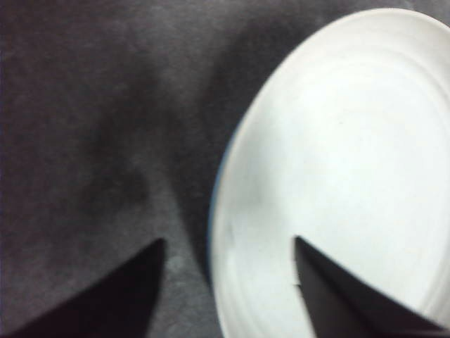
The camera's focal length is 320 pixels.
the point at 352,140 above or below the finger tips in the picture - above
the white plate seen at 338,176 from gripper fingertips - 6 cm
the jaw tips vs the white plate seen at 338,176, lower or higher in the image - lower
